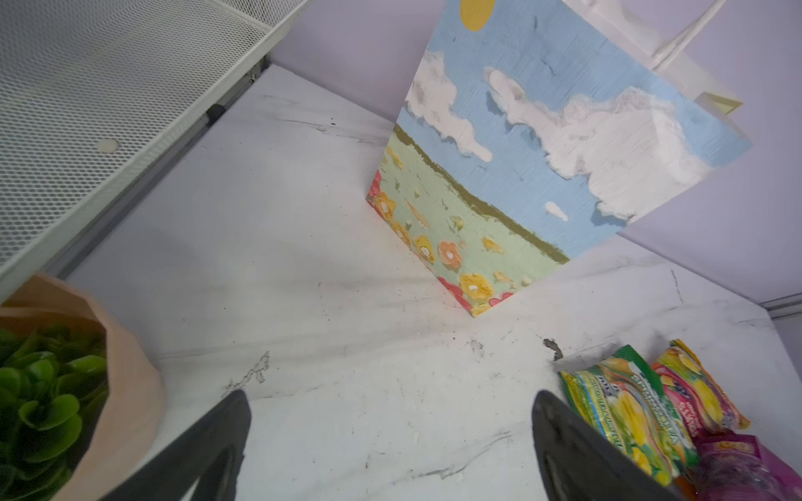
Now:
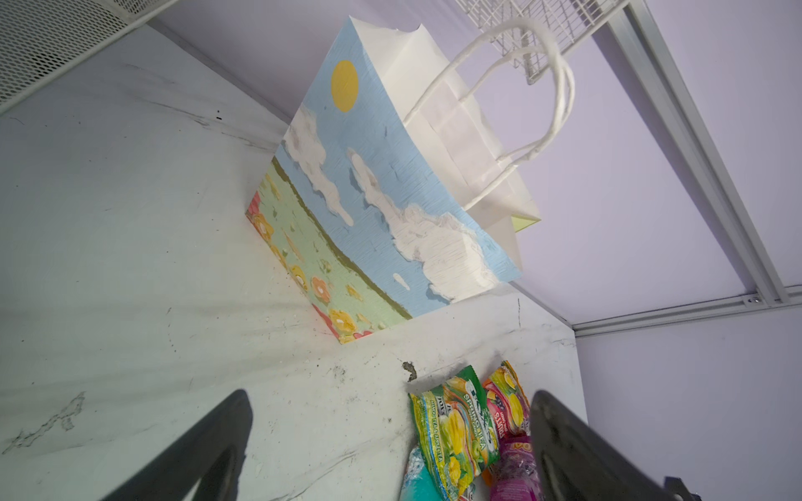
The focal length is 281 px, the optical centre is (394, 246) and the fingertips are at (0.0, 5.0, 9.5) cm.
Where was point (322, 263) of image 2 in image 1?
[452, 221]
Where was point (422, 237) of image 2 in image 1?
[588, 138]
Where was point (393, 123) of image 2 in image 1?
[547, 4]
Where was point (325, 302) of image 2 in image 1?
[455, 268]
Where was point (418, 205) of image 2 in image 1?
[584, 94]
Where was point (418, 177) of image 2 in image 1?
[584, 56]
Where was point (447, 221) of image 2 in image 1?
[629, 100]
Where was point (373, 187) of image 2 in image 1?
[518, 101]
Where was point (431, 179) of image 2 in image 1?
[604, 51]
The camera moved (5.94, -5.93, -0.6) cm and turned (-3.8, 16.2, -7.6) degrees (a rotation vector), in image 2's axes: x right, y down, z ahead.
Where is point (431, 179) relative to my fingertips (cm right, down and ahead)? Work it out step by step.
In image 1: (604, 51)
Lens distortion: small
With the camera's turn undone = (604, 51) rotated by (3.8, -16.2, 7.6) degrees = (526, 78)
Parallax in y = 78 - 179 = -101 px
Pixels from centre = 78 - 246 = -168 px
Depth = (focal length × move down - pixels from centre × move ahead) / parallax = (281 × (-5.93) - (-168) × (-0.6)) / (-101) = (-1666.33 - 100.8) / (-101) = -1767.13 / (-101) = 17.5 cm
Right of the camera ≈ 2.3 cm
Down from the camera ≈ -3.9 cm
From the fingertips = (right, down, depth) - fingertips = (2.3, -3.9, 17.5) - (0.0, 5.0, 9.5) = (2.3, -8.9, 8.0) cm
Between the fingers? no
